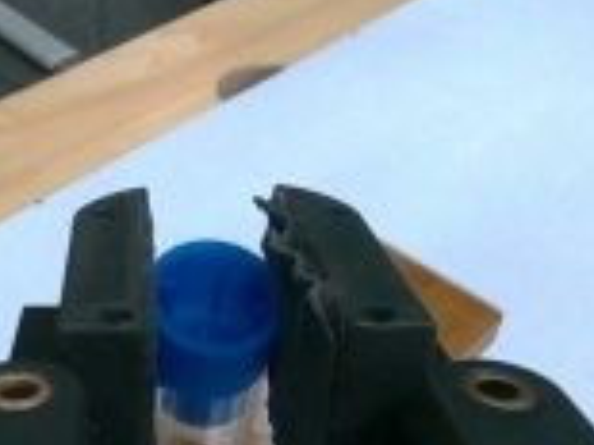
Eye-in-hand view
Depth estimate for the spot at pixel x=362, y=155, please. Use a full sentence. The range from the camera to the spot at pixel x=362, y=155 is 35.8 cm.
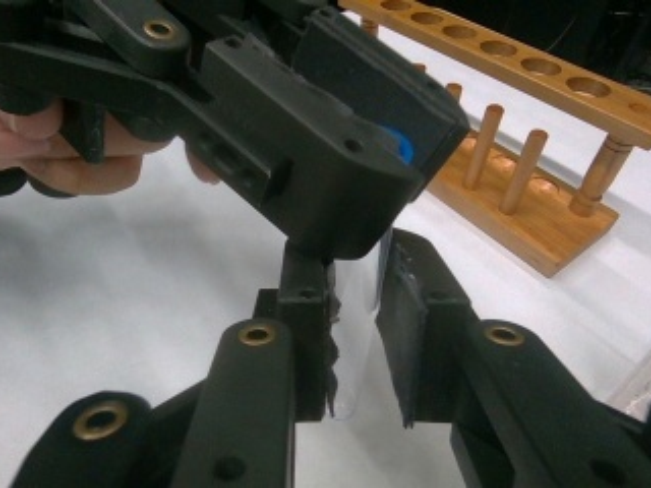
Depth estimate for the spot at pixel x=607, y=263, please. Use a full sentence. The range from the camera to the spot at pixel x=607, y=263 is 27.3 cm.
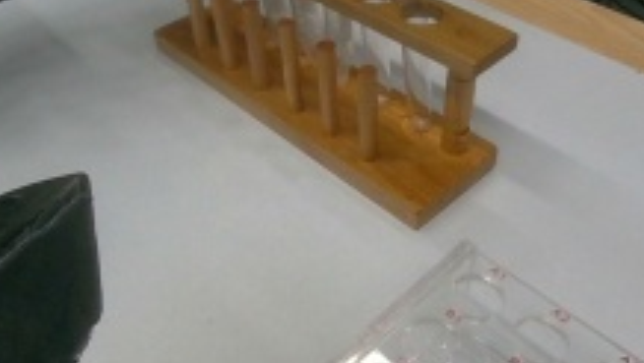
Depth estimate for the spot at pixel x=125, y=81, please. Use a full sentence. The range from the camera to the spot at pixel x=125, y=81 is 42.7 cm.
